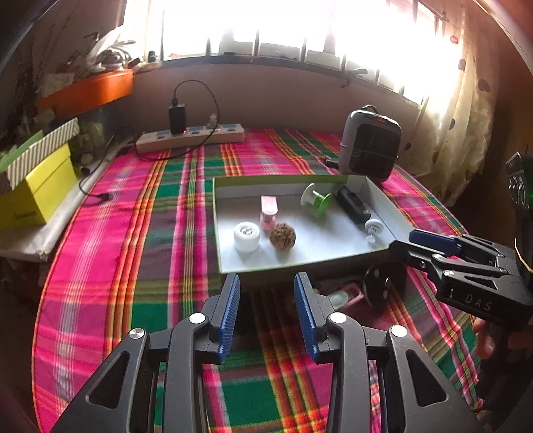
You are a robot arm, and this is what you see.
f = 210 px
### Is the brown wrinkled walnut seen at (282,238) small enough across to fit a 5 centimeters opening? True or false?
true

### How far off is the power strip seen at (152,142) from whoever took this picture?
around 37.8 centimeters

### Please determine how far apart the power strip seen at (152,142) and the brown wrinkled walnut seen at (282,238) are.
around 37.7 centimeters

